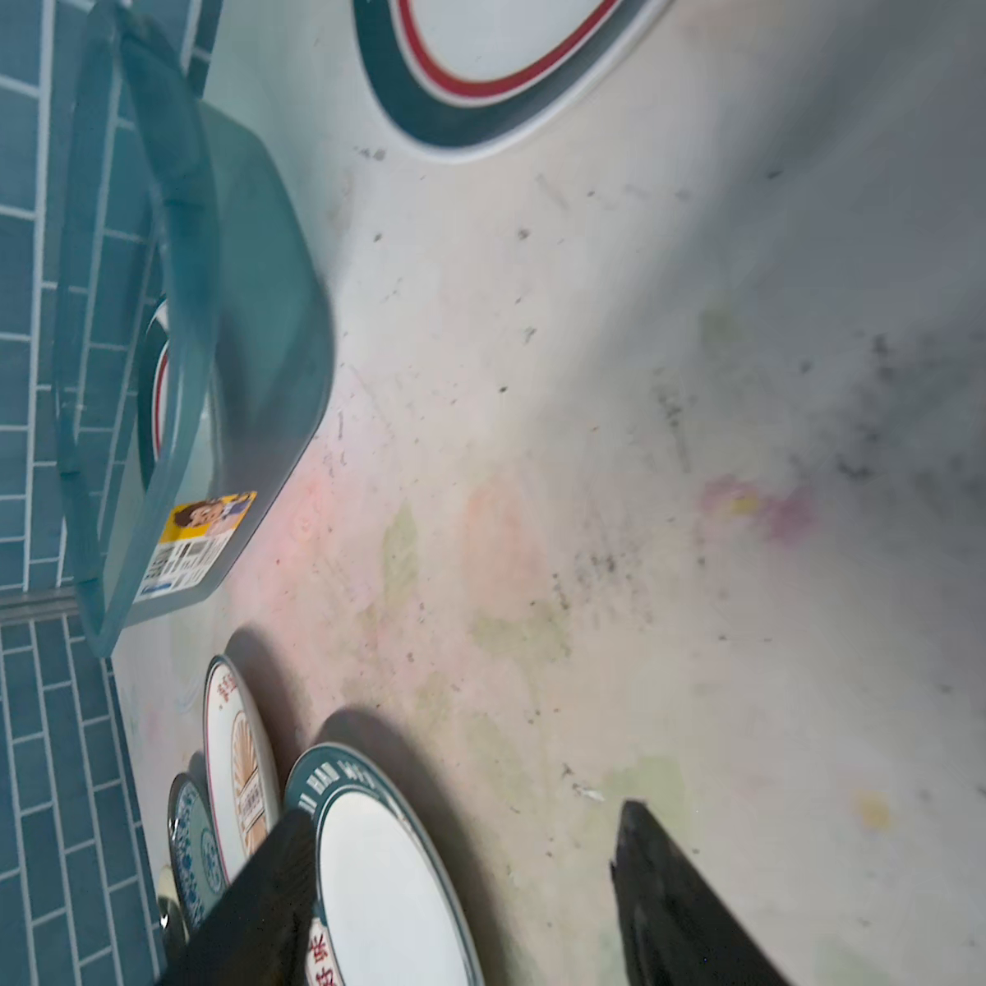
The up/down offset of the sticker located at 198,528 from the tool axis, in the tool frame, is 2.6 inches down.
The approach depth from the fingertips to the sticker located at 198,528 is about 8.6 inches.
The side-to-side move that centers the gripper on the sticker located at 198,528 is 5.8 inches to the left.
